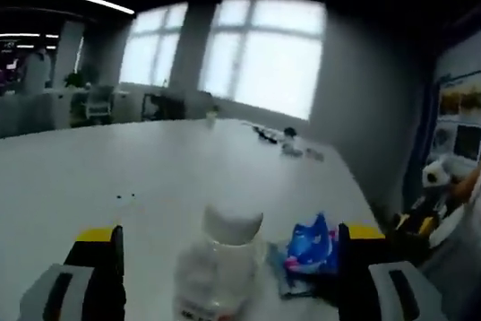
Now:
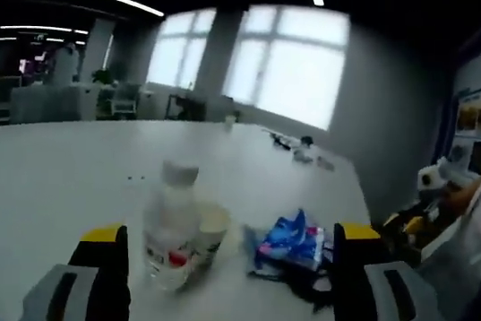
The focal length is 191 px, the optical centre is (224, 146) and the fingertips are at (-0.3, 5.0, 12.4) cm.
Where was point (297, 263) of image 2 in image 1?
[326, 272]
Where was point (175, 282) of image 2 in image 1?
out of view
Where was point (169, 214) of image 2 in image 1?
[219, 278]
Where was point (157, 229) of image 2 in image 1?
[204, 297]
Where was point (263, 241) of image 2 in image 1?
[288, 255]
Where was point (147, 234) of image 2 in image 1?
[185, 300]
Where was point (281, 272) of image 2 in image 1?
[313, 286]
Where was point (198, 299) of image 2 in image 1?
out of view
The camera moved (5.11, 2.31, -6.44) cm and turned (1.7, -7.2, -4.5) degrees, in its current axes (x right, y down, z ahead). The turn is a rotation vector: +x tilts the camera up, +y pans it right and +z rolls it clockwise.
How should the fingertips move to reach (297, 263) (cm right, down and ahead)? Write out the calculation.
Same point in image 1: (326, 272)
Lens distortion: too large to triangulate
Estimated depth ≈ 23.5 cm
Right of the camera ≈ 11.2 cm
Down from the camera ≈ 17.7 cm
From the fingertips = (right, down, depth) - fingertips = (11.2, 17.7, 23.5) - (-0.3, 5.0, 12.4) = (11.5, 12.7, 11.1) cm
If I closed now, would that point be between the fingertips? no
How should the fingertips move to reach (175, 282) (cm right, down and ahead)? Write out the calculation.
Same point in image 1: out of view, so can't triangulate
Estimated depth ≈ 18.7 cm
Right of the camera ≈ -6.1 cm
Down from the camera ≈ 16.9 cm
From the fingertips = (right, down, depth) - fingertips = (-6.1, 16.9, 18.7) - (-0.3, 5.0, 12.4) = (-5.8, 11.9, 6.3) cm
If I closed now, would that point be between the fingertips? no
